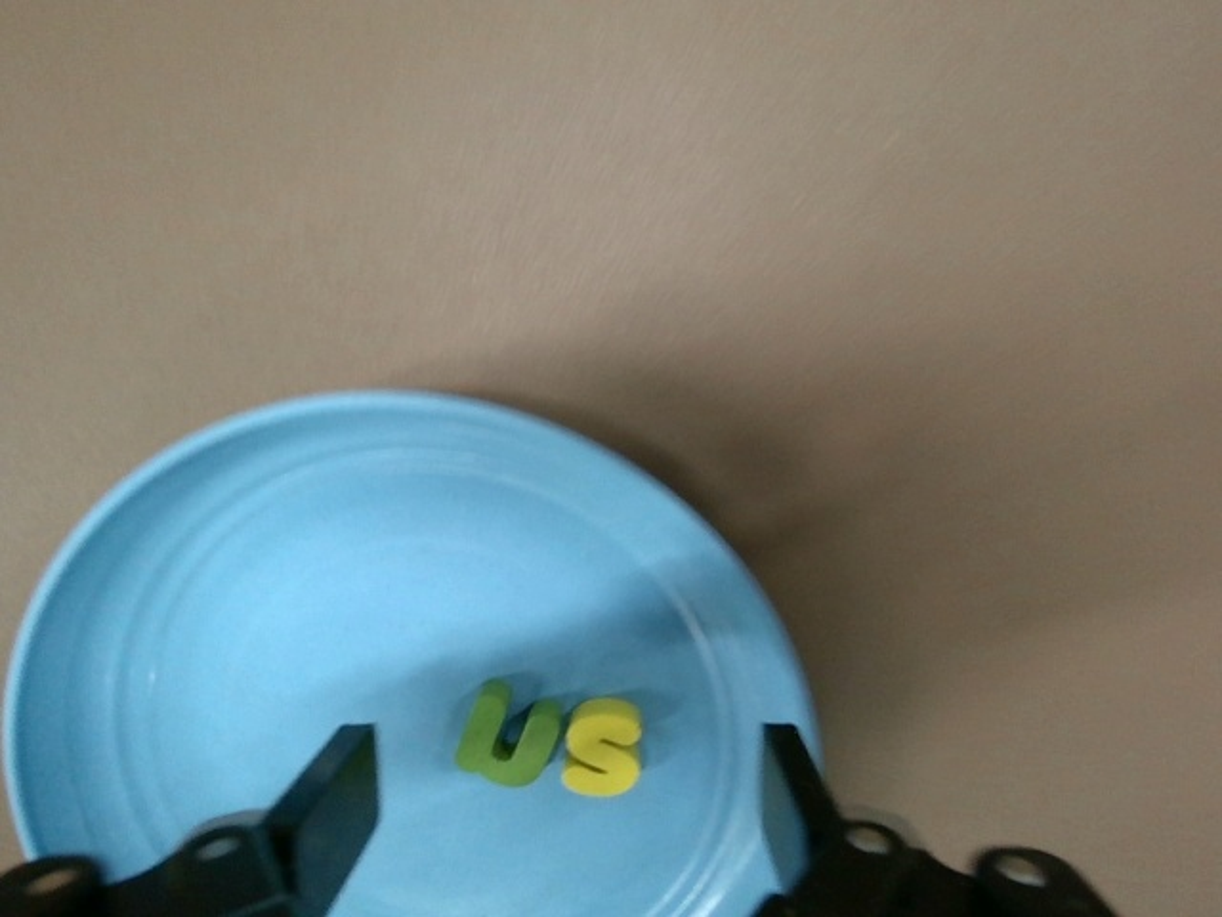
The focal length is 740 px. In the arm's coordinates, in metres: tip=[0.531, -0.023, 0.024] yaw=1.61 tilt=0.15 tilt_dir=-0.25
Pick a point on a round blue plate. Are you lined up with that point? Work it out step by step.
Round blue plate: at (230, 593)
Where the gripper would land: (581, 683)
Gap right in the image ≈ -0.090 m
Gap up in the image ≈ 0.025 m
Image right, in the arm's axes = (cos(yaw), sin(yaw)) = (cos(1.61), sin(1.61)) = (-0.039, 0.999)
Image up, in the arm's axes = (-sin(yaw), cos(yaw)) = (-0.999, -0.039)
Move = gap right · image right + gap up · image up = -0.090 · (-0.039, 0.999) + 0.025 · (-0.999, -0.039) = (-0.021, -0.091) m
New position = tip + move = (0.531, -0.023) + (-0.021, -0.091) = (0.510, -0.114) m
Distance to move = √((-0.021)² + (-0.091)²) = 0.093 m
Lined up (within 0.02 m)? 0.093 ≥ 0.02, so no
